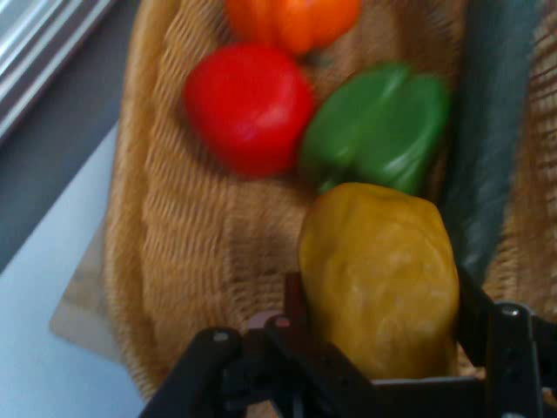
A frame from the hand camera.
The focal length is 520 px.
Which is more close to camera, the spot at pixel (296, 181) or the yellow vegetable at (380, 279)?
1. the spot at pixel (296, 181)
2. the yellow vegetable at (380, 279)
2.
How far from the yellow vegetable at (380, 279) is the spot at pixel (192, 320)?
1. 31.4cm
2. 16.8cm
2.
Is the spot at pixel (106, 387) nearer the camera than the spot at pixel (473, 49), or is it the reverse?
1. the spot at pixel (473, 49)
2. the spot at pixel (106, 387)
1.
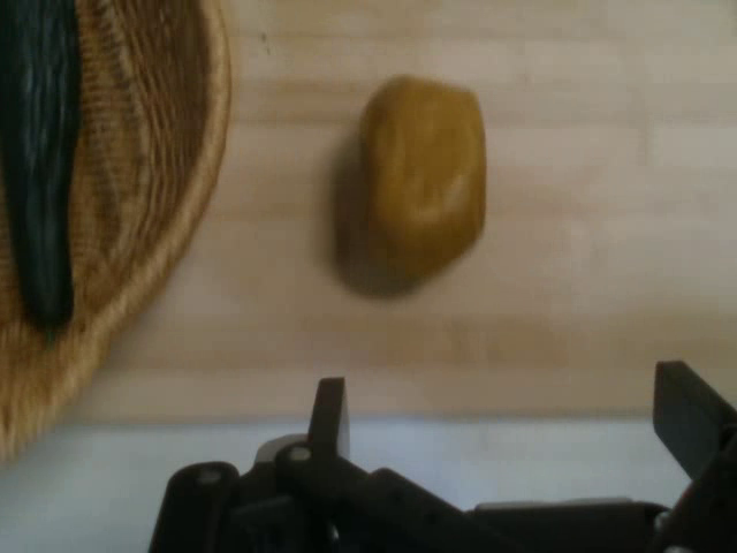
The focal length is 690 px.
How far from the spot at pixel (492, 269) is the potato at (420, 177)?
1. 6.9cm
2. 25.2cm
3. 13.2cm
1.
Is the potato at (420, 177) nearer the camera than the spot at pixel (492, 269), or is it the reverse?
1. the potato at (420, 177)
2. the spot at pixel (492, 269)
1.
